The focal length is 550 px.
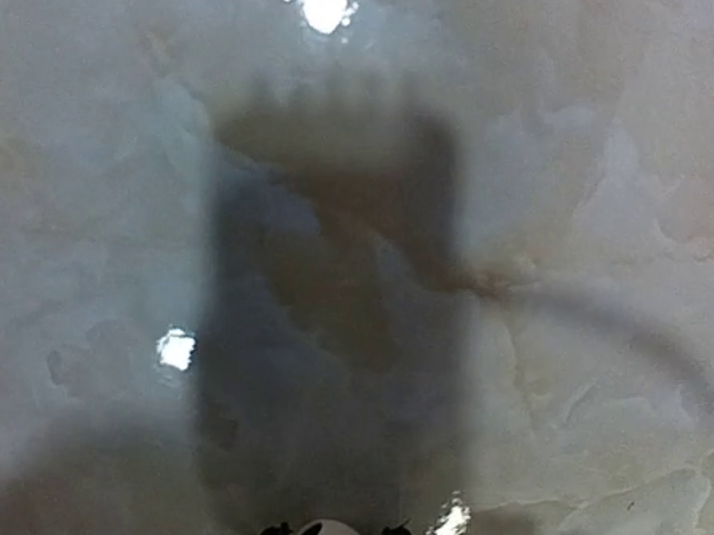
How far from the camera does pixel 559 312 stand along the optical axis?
86 mm

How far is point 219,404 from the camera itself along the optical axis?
0.09 meters

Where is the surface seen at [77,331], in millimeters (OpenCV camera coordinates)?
(-46, 11, 82)

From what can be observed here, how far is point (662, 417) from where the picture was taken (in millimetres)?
93

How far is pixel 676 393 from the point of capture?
0.09m

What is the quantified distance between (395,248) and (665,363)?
0.186 feet

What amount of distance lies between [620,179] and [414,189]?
0.03 metres

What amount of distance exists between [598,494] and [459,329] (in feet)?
0.17

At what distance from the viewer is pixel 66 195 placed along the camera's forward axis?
0.249 ft

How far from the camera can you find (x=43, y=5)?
6.8cm

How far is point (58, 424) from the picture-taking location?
3.42 inches

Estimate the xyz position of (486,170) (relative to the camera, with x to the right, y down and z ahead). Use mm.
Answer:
(19, -14, 79)

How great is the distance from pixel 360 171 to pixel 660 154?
0.05 m

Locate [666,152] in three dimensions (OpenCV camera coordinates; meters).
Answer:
(0.051, -0.019, 0.079)

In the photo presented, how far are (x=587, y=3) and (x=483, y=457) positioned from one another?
0.257ft

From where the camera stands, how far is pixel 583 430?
3.64 inches

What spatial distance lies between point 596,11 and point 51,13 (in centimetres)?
8.4

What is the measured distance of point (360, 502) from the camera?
0.09m

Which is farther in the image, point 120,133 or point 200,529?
point 200,529
